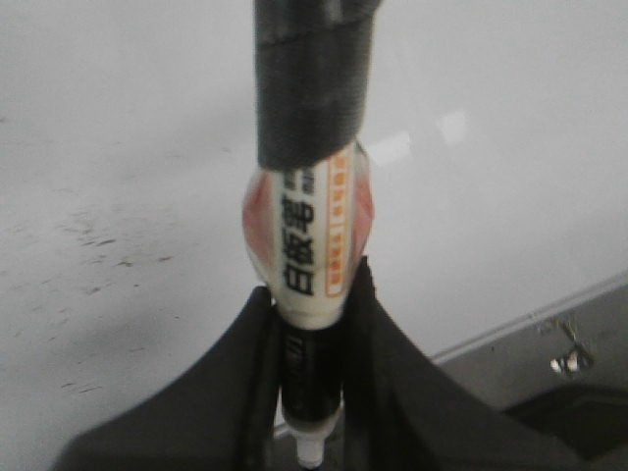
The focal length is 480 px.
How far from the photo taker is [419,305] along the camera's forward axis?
0.352 m

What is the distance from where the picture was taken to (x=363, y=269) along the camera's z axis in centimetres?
11.9

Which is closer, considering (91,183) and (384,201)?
(91,183)

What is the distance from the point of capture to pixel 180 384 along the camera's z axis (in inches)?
3.03

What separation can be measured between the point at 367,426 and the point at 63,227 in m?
0.192

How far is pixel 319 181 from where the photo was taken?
0.090m

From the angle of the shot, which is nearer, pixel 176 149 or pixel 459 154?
pixel 176 149

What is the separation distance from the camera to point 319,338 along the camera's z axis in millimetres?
107

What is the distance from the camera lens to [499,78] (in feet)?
0.813

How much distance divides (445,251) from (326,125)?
258mm

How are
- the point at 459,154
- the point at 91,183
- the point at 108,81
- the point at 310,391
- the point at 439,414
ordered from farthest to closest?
the point at 459,154 > the point at 91,183 > the point at 108,81 > the point at 310,391 > the point at 439,414

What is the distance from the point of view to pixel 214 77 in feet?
0.670

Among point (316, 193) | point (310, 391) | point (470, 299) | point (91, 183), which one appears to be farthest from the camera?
point (470, 299)

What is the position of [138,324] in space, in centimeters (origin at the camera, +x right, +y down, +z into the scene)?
(-10.2, 6.4, 27.9)

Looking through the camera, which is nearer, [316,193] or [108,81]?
[316,193]

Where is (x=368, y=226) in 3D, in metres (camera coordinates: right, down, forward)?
(0.013, 0.003, 0.116)

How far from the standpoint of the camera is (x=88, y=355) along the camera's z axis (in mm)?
283

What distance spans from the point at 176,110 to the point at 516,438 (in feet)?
0.601

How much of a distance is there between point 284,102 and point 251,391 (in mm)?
47

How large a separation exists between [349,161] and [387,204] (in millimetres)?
192

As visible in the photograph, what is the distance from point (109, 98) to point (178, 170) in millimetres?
44

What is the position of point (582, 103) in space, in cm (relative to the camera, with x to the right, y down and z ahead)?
(15.2, -6.2, 27.5)

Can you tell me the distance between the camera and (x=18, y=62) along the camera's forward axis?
179 mm
